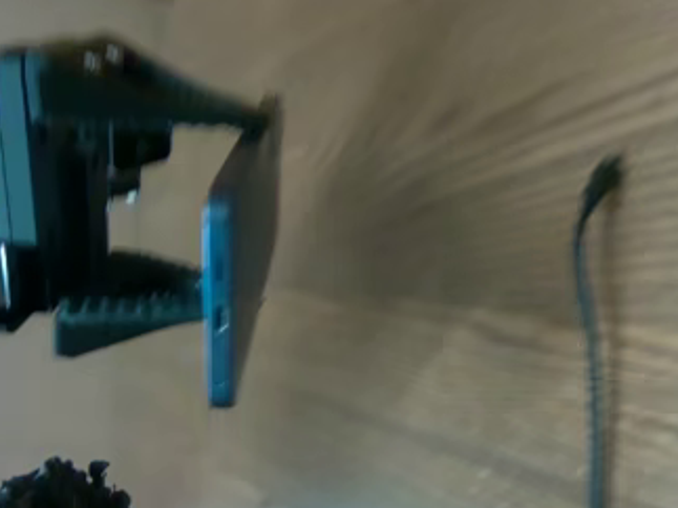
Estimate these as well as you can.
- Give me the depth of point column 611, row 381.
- 28.6 cm
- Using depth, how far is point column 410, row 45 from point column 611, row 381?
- 26.5 cm
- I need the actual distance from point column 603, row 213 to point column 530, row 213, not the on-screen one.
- 4.6 cm
